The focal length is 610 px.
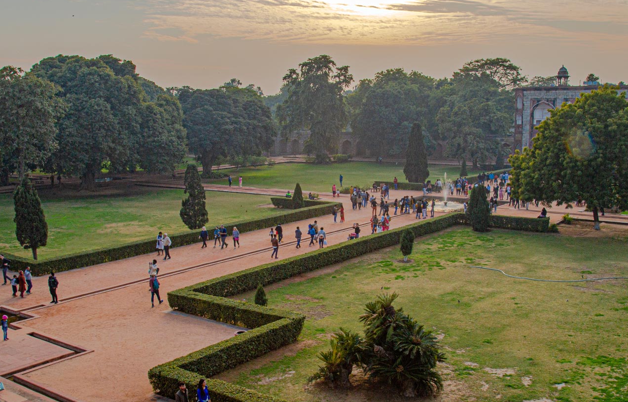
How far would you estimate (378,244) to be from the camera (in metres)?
30.1

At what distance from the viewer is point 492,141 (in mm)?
71967

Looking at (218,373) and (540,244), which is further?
(540,244)

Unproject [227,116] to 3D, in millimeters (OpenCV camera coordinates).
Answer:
(-9078, -8900, 64024)

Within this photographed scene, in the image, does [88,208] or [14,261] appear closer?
[14,261]

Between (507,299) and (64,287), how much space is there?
16585mm

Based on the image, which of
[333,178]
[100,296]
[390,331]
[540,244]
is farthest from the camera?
[333,178]

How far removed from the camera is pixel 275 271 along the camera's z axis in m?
24.0

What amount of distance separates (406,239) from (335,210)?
1287cm

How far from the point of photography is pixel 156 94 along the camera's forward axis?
77.5 metres

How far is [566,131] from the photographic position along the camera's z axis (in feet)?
109

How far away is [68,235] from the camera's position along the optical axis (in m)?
33.6

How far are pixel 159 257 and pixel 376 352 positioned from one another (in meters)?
17.1

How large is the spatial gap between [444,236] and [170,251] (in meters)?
15.0

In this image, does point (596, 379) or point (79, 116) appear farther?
point (79, 116)

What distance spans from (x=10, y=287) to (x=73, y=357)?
346 inches

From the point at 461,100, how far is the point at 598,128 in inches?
1831

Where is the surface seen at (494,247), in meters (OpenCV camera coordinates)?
(9.07, 2.37, 30.69)

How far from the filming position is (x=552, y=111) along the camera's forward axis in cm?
3415

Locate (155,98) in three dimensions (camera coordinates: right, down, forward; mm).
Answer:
(-20348, -13019, 77672)

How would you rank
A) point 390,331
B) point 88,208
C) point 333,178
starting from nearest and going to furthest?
1. point 390,331
2. point 88,208
3. point 333,178

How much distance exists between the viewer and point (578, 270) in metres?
25.7

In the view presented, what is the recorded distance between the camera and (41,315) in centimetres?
1984
